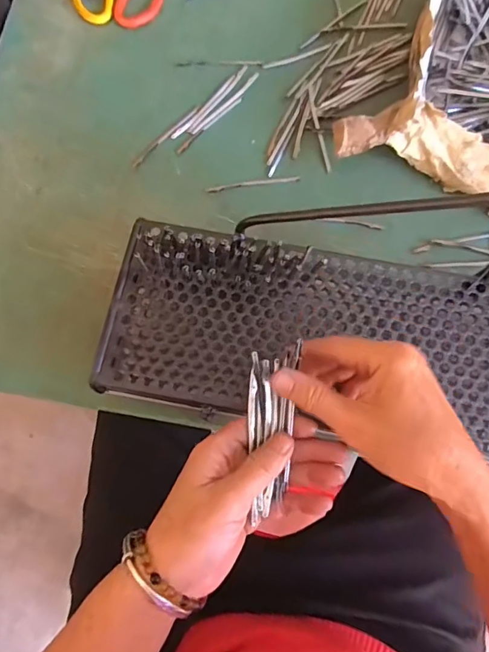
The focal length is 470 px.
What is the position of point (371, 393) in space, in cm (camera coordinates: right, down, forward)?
(7.7, 4.1, 28.2)

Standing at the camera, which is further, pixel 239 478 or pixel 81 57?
pixel 81 57

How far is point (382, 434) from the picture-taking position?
27.0cm

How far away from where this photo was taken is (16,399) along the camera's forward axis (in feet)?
3.443

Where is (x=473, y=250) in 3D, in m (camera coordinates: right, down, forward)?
(0.231, -0.077, 0.468)

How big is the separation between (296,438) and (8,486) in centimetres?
92.9

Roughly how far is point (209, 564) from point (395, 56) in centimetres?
54.1

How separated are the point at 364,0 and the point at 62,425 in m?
0.959

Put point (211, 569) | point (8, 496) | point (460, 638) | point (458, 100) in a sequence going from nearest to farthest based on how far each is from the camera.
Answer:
point (211, 569), point (460, 638), point (458, 100), point (8, 496)

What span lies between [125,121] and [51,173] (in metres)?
0.099

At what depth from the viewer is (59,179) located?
49.3 cm

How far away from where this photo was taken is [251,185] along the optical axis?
0.489 m

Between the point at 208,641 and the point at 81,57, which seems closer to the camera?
the point at 208,641

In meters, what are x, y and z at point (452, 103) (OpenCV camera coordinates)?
(0.224, -0.240, 0.493)

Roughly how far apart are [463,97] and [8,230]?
50.0 cm

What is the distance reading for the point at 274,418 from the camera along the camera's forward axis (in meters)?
0.319

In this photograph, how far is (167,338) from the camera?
1.194 feet

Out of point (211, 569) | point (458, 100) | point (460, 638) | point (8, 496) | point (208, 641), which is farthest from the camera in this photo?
point (8, 496)

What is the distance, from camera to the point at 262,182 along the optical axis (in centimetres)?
49.1

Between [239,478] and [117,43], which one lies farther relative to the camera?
[117,43]

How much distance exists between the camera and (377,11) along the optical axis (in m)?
0.538

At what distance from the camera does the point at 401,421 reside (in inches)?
10.45

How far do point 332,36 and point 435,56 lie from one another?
0.387ft
